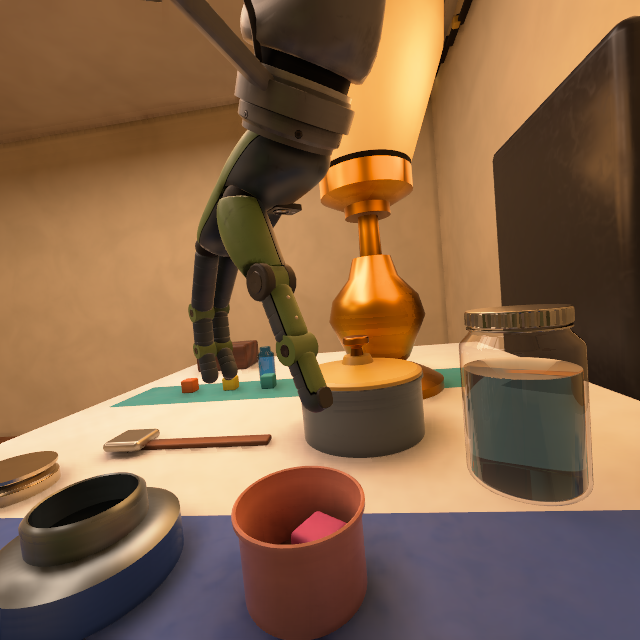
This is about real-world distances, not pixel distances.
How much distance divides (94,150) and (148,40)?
1.31 metres

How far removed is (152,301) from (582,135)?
307.5cm

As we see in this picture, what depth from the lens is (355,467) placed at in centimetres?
35.8

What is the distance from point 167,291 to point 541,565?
3.14 meters

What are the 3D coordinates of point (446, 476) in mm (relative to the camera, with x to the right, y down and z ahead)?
(124, 154, 324)

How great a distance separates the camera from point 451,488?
304 millimetres

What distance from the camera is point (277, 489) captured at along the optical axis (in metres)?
0.25

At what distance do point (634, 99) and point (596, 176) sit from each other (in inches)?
4.95

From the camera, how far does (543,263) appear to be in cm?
85.5

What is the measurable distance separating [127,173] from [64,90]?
0.65 meters

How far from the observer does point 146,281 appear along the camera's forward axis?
9.705 ft

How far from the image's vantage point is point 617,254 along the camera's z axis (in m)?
0.61

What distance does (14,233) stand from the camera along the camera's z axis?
10.109 ft

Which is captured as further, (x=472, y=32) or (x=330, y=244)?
(x=330, y=244)

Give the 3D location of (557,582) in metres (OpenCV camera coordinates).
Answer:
(0.144, 0.159, 0.200)

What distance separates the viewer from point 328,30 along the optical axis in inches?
5.50

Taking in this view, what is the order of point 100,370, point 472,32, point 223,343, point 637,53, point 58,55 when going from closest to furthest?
1. point 223,343
2. point 637,53
3. point 472,32
4. point 58,55
5. point 100,370

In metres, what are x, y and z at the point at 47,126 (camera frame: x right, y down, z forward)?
(-2.346, -1.666, 2.840)

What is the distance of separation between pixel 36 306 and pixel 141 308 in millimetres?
1063

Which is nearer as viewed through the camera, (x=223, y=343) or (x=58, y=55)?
(x=223, y=343)

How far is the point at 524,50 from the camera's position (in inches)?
48.55

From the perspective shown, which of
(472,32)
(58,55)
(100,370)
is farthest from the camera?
(100,370)

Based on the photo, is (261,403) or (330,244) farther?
(330,244)
